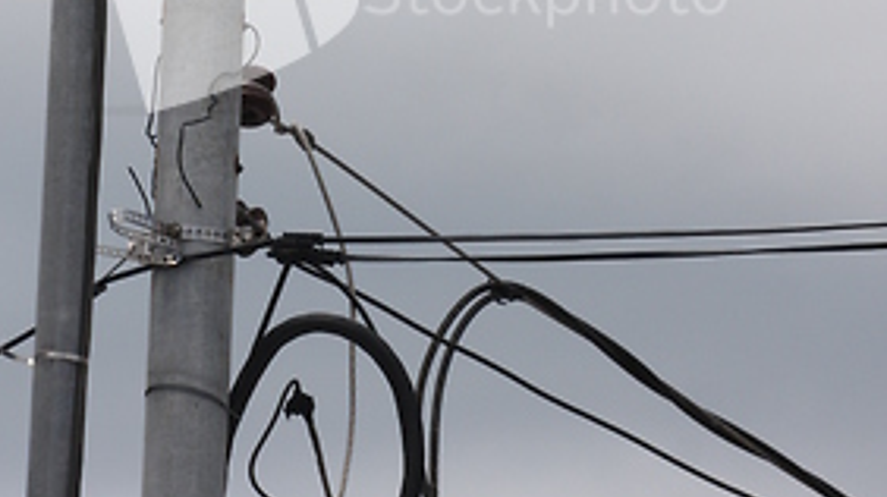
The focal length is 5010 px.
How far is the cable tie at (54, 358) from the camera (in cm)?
1201.6
